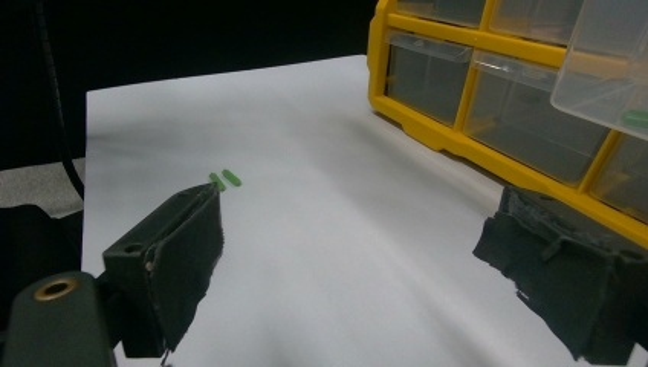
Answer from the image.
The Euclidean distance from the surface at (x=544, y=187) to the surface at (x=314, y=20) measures 91.2 centimeters.
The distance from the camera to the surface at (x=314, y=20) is 100.4 centimeters.
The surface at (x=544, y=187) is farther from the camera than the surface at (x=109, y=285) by 20.0 centimeters.
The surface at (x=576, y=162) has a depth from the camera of 24.9 centimeters.
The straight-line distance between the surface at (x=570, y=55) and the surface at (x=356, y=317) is 16.6 centimeters.
